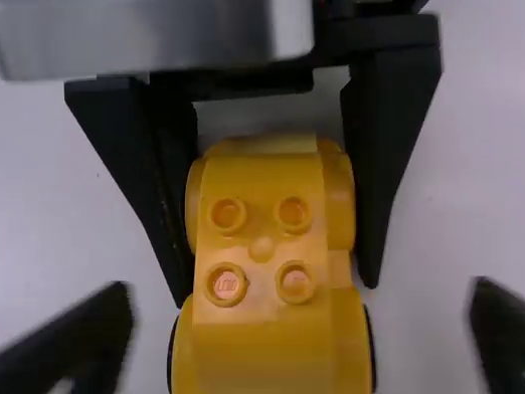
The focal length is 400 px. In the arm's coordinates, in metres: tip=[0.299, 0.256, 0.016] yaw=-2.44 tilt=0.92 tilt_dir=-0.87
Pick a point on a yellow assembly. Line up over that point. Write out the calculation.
Yellow assembly: pixel (260, 249)
Going straight down, the gripper lands at: (299, 302)
Error right in the image: about -0.010 m
Error up in the image: about 0.013 m
Image right, in the arm's axes = (cos(yaw), sin(yaw)) = (cos(-2.44), sin(-2.44)) = (-0.764, -0.645)
Image up, in the arm's axes = (-sin(yaw), cos(yaw)) = (0.645, -0.764)
Move = error right * image right + error up * image up = -0.010 * (-0.764, -0.645) + 0.013 * (0.645, -0.764) = (0.016, -0.003) m
New position = tip + move = (0.299, 0.256) + (0.016, -0.003) = (0.315, 0.253) m
Distance to move = sqrt(0.016^2 + (-0.003)^2) = 0.016 m
Lined up before moving (within 0.02 m)? 0.016 < 0.02, so yes
